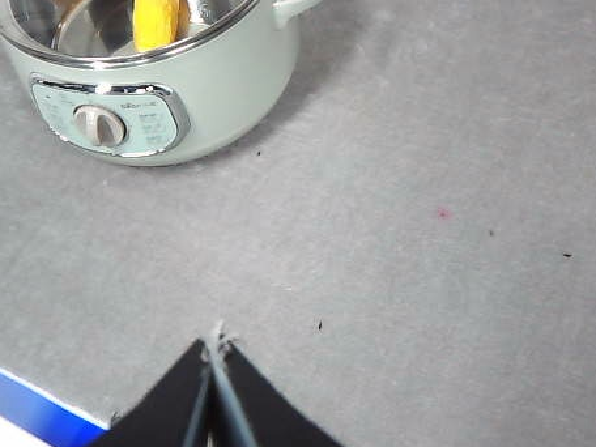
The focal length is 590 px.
**Question:** Is the yellow corn's pixel x-coordinate less than half the image width? Format: JSON
**Answer:** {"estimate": "yes"}

**Question:** To drop the pot at pixel <169, 103> out of the shot soonest, which way should the camera pan, left or right? Format: JSON
**Answer:** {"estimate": "right"}

**Question:** To set a sponge in the opposite half of the image from the yellow corn, should the robot put it in the right or left half? Format: JSON
**Answer:** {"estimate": "right"}

